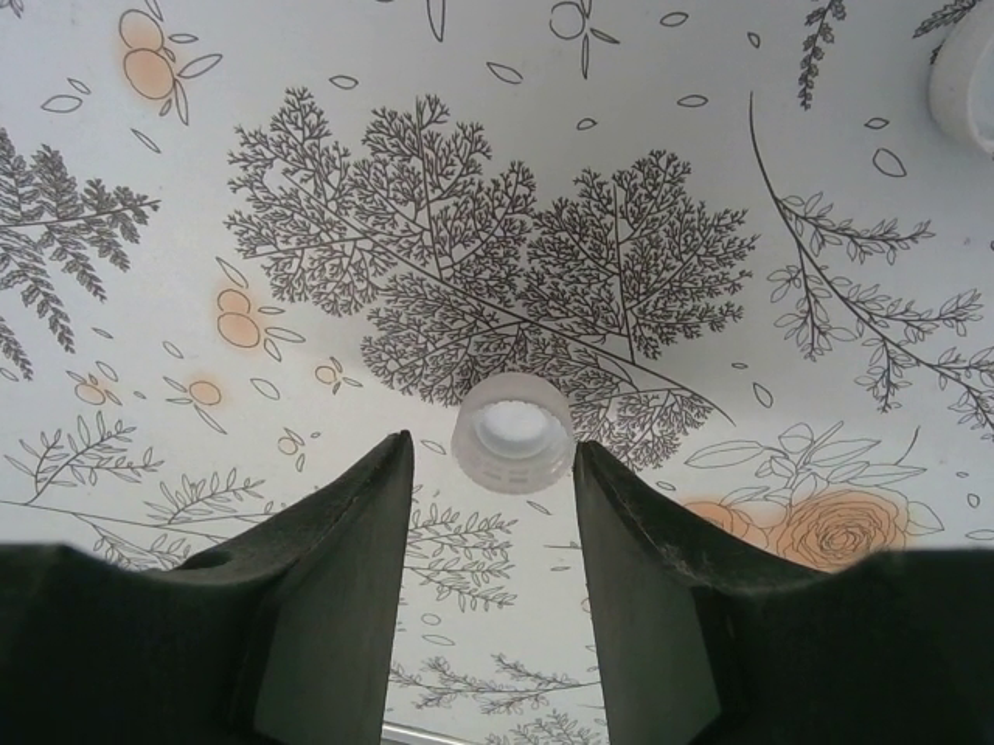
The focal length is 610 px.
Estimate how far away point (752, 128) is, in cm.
12.4
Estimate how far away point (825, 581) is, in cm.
4.1
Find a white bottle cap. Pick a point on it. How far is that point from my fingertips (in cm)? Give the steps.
Where the fingertips would meet: pixel (492, 448), depth ≈ 14.9 cm
White bottle cap: pixel (513, 438), depth ≈ 15.1 cm
Ahead = object depth - fingertip depth = 15.1 - 14.9 = 0.2 cm
Right of the fingertips ≈ 0.5 cm
Down from the fingertips ≈ -0.2 cm
Total distance = √(ahead² + right² + down²) = √(0.2² + 0.5² + (-0.2)²) = 0.6 cm
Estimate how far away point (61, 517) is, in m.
0.196
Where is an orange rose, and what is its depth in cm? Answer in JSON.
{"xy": [740, 519], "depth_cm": 17.8}
